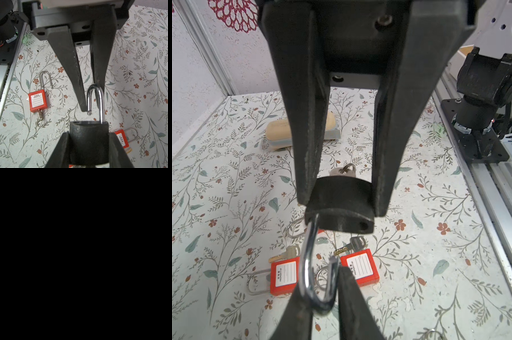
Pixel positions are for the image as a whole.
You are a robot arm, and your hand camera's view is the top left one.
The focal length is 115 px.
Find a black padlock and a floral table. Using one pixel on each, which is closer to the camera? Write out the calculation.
Black padlock: at (89, 143), depth ≈ 8.6 cm
Floral table: at (58, 123), depth ≈ 29.6 cm
Depths: 8.6 < 29.6
Closer to the camera: black padlock
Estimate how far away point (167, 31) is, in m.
0.515
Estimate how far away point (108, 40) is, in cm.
10.1
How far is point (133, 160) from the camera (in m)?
0.287
